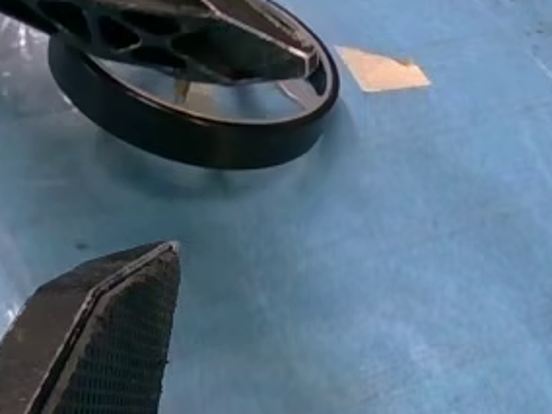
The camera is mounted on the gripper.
Where along the depth axis is the surface at (123,107), counting from the camera? Use inches.
Answer: 7.9
Which is nearer to the camera, would you say: the surface at (486,197) or the surface at (34,348)?
Answer: surface at (34,348)
Give me the depth of the surface at (428,142). Use inches.
Answer: 9.4
Please report the distance between the lens and the surface at (444,30). Use inches.
Answer: 11.4
